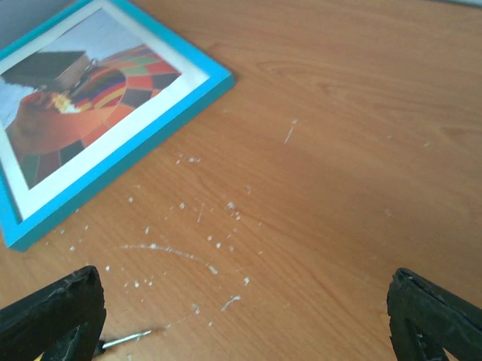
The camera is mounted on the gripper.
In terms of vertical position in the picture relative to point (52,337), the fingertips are further up.
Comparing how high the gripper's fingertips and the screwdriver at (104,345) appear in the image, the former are higher.
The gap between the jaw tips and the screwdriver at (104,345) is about 25 cm.
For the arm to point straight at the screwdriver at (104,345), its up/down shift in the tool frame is 19 cm down.
